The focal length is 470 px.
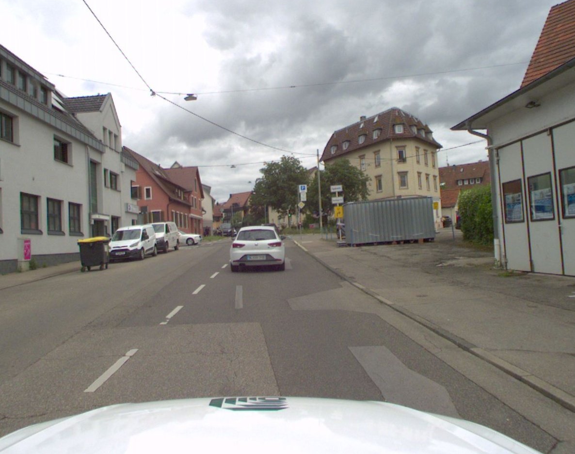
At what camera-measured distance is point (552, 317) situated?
23.0 ft

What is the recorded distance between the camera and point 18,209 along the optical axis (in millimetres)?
19006

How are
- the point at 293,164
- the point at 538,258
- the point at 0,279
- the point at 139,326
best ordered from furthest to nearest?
the point at 293,164 → the point at 0,279 → the point at 538,258 → the point at 139,326

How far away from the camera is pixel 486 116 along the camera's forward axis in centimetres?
1299

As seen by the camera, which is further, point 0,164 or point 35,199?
point 35,199

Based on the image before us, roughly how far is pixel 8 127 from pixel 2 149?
196 centimetres

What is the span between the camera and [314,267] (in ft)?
51.4

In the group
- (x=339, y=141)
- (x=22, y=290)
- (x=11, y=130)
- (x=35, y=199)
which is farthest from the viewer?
(x=339, y=141)

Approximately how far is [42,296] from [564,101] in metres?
12.6

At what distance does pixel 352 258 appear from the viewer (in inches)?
708

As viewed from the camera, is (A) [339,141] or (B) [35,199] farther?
(A) [339,141]

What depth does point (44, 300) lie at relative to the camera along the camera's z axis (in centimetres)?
1029

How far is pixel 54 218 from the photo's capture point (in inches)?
895

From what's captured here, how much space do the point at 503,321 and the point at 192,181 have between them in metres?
54.5

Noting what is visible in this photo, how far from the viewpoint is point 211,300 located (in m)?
9.41

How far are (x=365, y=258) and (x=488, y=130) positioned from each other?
6.02m

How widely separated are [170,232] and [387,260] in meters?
17.3

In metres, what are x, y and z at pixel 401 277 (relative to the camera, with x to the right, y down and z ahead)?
(2.80, 1.25, 12.30)

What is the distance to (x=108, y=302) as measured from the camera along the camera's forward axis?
377 inches

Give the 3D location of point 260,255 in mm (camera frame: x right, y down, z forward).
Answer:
(-899, 847, 14138)

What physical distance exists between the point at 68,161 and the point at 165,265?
10.4m

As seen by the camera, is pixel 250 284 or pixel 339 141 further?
pixel 339 141

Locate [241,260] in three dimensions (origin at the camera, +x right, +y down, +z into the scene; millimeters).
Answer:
(-1470, 1010, 14091)
